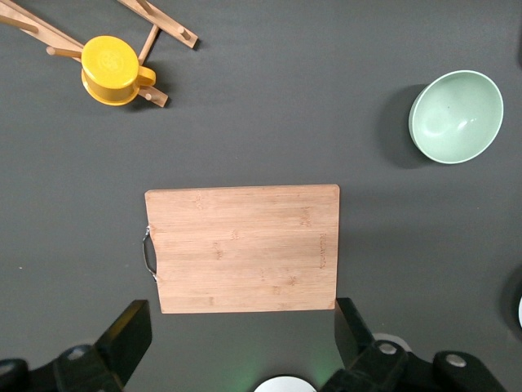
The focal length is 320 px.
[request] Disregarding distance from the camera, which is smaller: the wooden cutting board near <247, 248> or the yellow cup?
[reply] yellow cup
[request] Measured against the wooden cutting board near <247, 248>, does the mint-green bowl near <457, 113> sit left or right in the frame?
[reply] right
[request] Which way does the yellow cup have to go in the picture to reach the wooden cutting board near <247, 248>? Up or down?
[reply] down
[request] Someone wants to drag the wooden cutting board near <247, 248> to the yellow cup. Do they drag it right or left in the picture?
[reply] left
